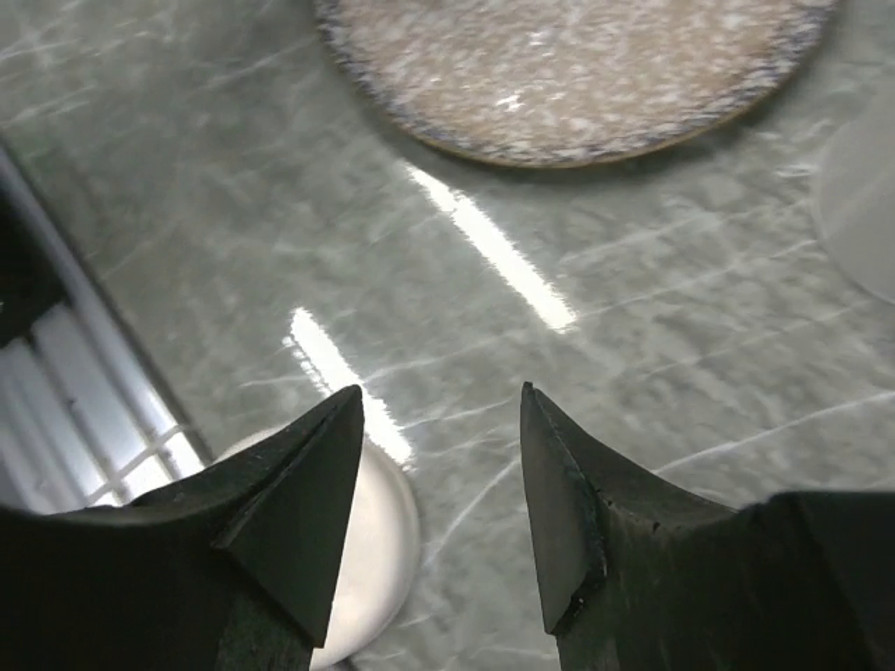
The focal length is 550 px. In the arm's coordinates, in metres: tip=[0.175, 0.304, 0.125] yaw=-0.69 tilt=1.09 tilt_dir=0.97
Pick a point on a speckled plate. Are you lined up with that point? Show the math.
Speckled plate: at (513, 83)
Where the gripper would land if it went straight down: (491, 420)
Offset right in the image ≈ 0.016 m
Offset up in the image ≈ 0.170 m
Image right, in the arm's axes = (cos(yaw), sin(yaw)) = (cos(-0.69), sin(-0.69)) = (0.771, -0.637)
Image up, in the arm's axes = (-sin(yaw), cos(yaw)) = (0.637, 0.771)
Move = offset right * image right + offset up * image up = 0.016 * (0.771, -0.637) + 0.170 * (0.637, 0.771) = (0.121, 0.121) m
Target = tip + move = (0.175, 0.304) + (0.121, 0.121) = (0.296, 0.425) m
Distance to move = sqrt(0.121^2 + 0.121^2) = 0.171 m
Lined up (within 0.02 m)? 0.171 >= 0.02, so no
